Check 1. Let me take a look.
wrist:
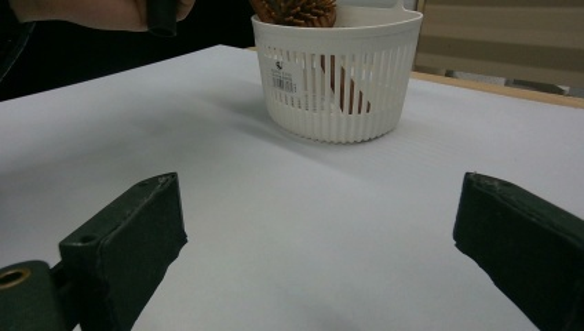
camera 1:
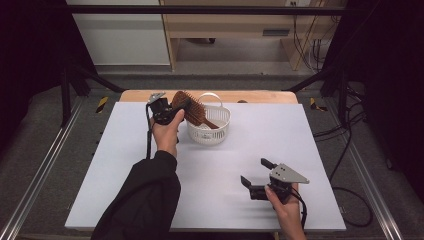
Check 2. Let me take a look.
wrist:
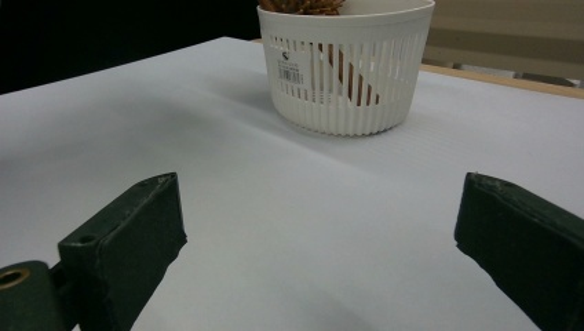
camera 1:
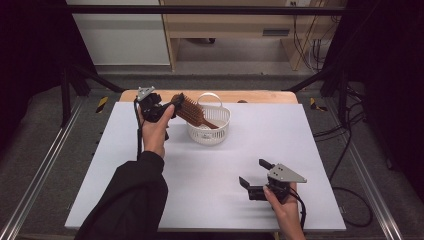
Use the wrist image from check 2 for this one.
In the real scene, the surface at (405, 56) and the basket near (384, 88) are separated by 0.03 meters, point to point.
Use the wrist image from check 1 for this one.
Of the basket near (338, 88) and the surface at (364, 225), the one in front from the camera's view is the surface at (364, 225).
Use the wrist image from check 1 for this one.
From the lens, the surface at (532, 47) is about 1.11 meters away.
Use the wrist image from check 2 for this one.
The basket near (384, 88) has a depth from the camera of 0.25 meters.
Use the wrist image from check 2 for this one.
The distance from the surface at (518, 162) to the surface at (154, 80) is 0.45 meters.
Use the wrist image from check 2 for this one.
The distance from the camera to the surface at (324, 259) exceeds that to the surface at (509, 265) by 0.09 meters.
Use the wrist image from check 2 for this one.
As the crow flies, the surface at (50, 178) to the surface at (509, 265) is 0.31 meters.
